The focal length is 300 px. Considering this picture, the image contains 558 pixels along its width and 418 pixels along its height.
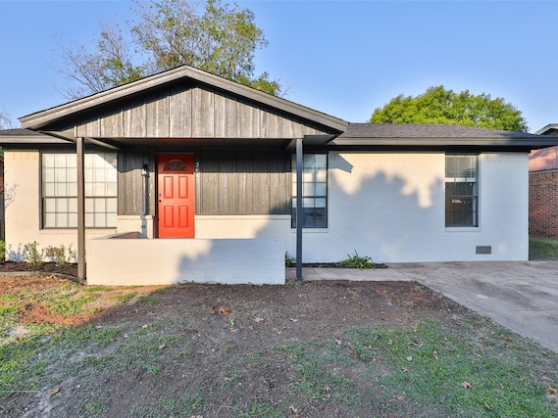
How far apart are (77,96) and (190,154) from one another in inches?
539

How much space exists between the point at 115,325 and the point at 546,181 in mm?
15610

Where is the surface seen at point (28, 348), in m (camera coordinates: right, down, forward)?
(-2.43, 1.36, 2.87)

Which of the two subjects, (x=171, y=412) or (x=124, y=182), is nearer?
(x=171, y=412)

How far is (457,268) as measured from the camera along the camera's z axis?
673 centimetres

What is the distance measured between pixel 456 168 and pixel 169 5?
52.6ft

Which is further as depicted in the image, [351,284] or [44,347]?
[351,284]

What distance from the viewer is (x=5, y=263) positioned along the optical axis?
6.44m

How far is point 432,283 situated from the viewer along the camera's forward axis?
218 inches

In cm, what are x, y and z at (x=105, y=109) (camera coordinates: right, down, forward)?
(-299, -172, 511)

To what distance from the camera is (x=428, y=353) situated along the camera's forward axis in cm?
293

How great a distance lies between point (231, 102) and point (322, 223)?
357 centimetres

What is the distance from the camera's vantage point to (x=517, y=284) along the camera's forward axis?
5.54 metres

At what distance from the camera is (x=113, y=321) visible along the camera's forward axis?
3593 millimetres

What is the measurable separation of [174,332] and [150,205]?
4345 mm

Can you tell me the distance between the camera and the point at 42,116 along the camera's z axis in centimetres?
484

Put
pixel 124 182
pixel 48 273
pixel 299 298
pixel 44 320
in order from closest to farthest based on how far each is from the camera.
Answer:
pixel 44 320 < pixel 299 298 < pixel 48 273 < pixel 124 182

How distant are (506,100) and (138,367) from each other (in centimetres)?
3294

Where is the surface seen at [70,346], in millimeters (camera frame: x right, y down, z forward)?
(-2076, 1363, 2946)

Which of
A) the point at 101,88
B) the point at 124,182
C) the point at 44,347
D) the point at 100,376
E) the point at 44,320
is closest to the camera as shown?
the point at 100,376

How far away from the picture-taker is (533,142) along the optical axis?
709 centimetres

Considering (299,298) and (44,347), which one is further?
(299,298)

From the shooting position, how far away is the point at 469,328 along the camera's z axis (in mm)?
3595
